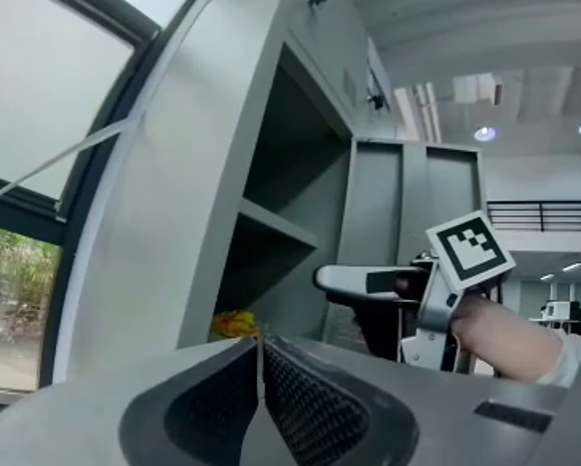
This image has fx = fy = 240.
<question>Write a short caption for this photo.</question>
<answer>Hand-held gripper facing an open metal cabinet</answer>
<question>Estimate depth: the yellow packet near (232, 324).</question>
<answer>It's roughly 407 mm from the lens.</answer>
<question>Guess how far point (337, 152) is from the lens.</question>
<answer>I'd estimate 496 mm.</answer>
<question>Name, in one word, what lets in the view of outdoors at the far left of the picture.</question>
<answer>Window</answer>
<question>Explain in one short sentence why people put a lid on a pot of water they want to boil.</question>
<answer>The lid traps heat, so the water boils sooner.</answer>
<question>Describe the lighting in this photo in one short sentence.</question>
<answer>Daylight comes in from the left, while the inside of the cabinet is dark.</answer>
